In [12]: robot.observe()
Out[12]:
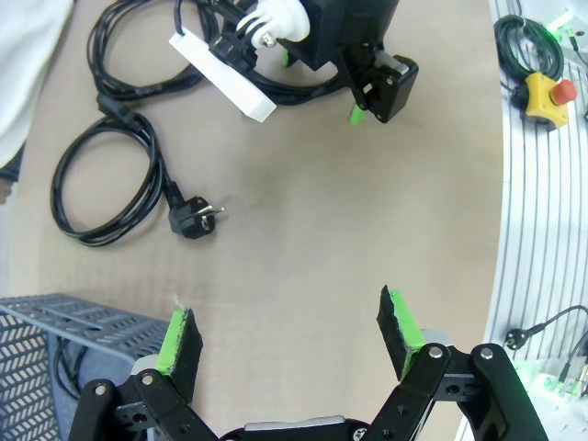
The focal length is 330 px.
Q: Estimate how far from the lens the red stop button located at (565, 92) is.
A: 0.364 m
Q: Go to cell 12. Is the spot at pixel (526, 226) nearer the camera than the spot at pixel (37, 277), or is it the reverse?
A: the spot at pixel (37, 277)
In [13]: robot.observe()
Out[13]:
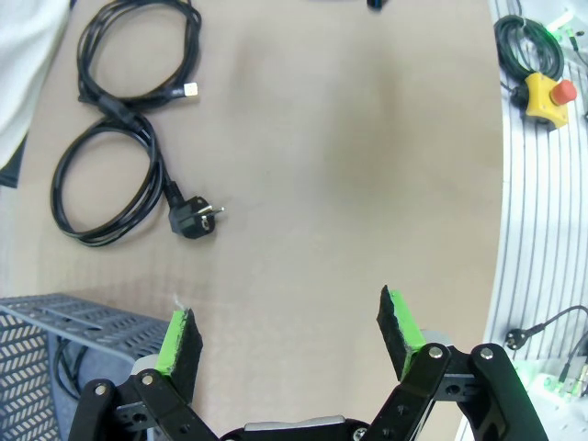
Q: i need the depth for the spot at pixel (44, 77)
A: 0.341 m
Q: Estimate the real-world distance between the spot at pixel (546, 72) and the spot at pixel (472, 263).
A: 0.444 m
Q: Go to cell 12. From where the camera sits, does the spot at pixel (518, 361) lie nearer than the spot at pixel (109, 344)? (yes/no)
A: no
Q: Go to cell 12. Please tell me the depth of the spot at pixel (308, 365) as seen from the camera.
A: 0.316 m
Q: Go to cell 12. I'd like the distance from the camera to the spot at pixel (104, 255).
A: 0.327 m
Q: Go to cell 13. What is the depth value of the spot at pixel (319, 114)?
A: 0.326 m
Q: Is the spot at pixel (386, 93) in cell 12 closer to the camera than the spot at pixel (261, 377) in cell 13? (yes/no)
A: yes
